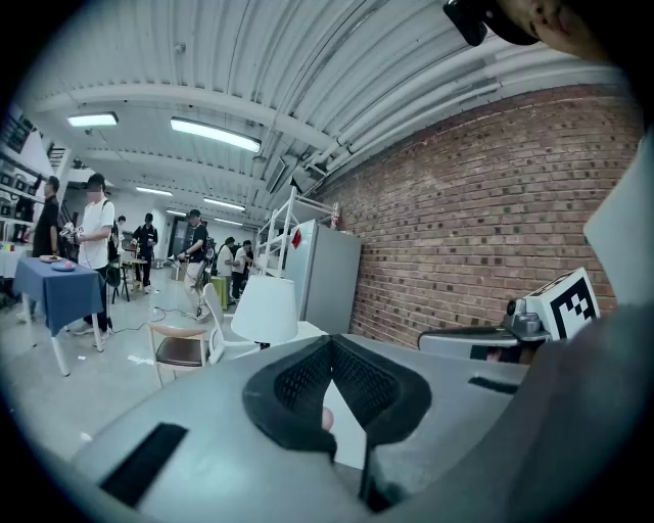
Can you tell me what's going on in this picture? A fisheye view past a gripper's dark textured fingers shows a workshop-like room with a brick wall, a white lampshade, chairs, a table with a blue cloth and several people standing around.
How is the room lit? By bright overhead ceiling lights
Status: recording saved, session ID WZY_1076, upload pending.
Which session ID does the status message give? WZY_1076
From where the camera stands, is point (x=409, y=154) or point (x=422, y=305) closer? point (x=422, y=305)
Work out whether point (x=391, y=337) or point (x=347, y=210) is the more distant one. point (x=347, y=210)
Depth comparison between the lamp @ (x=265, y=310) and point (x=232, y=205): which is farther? point (x=232, y=205)
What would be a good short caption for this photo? Gripper's view of a busy brick-walled workspace
